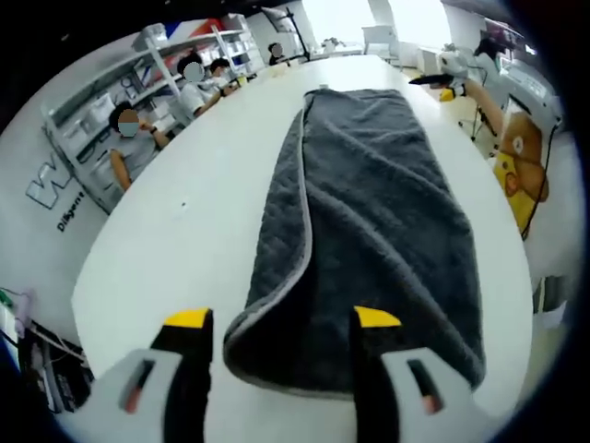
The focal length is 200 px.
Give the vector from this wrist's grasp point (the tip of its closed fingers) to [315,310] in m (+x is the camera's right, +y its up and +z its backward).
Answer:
(0.028, -0.036, -0.051)

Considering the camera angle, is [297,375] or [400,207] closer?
[297,375]

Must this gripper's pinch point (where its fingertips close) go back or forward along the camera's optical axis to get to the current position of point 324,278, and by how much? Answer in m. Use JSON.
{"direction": "forward", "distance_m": 0.073}

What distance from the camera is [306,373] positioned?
0.442ft

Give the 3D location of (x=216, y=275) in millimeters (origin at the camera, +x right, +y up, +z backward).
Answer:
(-101, -74, -249)

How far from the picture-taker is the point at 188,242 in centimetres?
31.5

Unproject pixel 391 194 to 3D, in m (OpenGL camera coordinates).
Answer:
(0.146, 0.039, -0.249)

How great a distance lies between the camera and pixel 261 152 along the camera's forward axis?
0.480 meters

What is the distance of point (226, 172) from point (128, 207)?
51.6 centimetres

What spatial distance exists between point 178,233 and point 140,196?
47.8cm

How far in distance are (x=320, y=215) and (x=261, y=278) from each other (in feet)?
0.358

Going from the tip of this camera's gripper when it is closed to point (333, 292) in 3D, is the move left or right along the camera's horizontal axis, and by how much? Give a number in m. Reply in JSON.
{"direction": "right", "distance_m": 0.047}

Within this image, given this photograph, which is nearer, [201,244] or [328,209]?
[328,209]

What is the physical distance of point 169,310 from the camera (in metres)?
0.223

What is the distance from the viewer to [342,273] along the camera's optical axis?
195 mm

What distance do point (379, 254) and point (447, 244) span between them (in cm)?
9.3

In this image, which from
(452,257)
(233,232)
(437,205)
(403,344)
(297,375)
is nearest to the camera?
(403,344)

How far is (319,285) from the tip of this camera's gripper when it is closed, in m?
0.077

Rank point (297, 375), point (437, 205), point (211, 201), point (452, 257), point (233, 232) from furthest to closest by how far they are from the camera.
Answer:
1. point (211, 201)
2. point (233, 232)
3. point (437, 205)
4. point (452, 257)
5. point (297, 375)

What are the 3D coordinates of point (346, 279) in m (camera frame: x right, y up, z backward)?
(0.059, -0.059, -0.190)

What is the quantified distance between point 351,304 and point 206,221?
286 millimetres

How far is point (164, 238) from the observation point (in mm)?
349

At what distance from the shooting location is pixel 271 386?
0.431 feet

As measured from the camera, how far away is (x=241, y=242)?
0.917 ft

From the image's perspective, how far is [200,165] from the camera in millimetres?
567

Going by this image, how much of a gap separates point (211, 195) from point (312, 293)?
0.321 metres

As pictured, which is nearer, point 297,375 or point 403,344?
point 403,344
